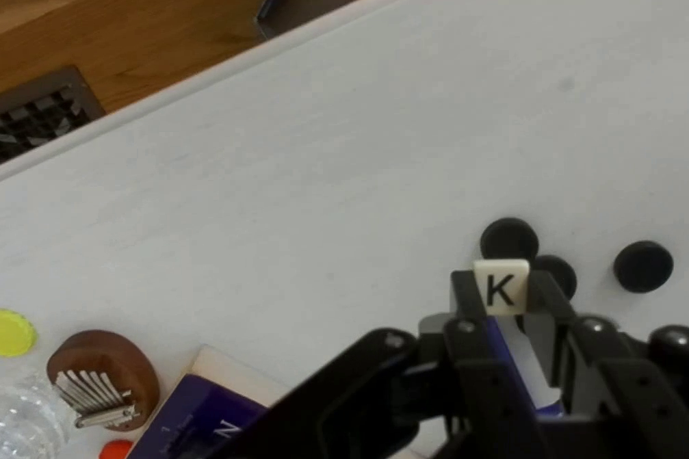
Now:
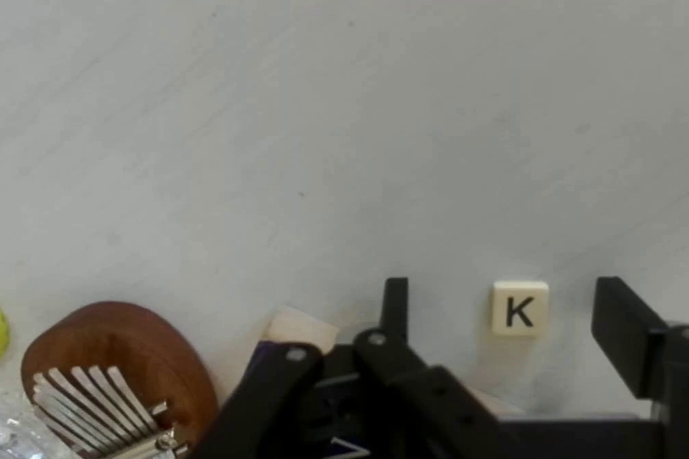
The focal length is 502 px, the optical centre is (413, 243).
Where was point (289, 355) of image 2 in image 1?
on the gripper
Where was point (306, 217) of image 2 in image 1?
[220, 303]
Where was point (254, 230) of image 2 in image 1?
[190, 306]
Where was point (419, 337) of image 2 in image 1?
[279, 368]
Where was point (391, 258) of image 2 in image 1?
[266, 329]
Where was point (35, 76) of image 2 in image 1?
[73, 217]
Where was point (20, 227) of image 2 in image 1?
[52, 286]
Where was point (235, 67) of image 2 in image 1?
[188, 229]
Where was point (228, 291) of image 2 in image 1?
[171, 333]
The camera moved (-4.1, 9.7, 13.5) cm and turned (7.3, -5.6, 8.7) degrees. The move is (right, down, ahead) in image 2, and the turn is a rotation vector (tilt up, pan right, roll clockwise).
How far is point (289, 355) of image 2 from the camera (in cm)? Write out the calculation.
In image 1: it moves with the camera, so can't triangulate
Depth by eye ≈ 11.3 cm
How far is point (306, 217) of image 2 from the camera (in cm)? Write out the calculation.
In image 1: (220, 303)
Lens distortion: small
With the camera's turn undone = (220, 303) rotated by (-7.3, 5.6, -8.7) degrees = (286, 391)
Parallax in y = 391 − 217 = 174 px
Pixels from centre = 391 − 243 = 148 px
Depth = (focal length × move down − pixels from centre × move ahead) ÷ parallax = (502 × 9.7 − 148 × 13.5) ÷ 174 = (4869.4 − 1998) ÷ 174 = 2871.4 ÷ 174 = 16.5 cm
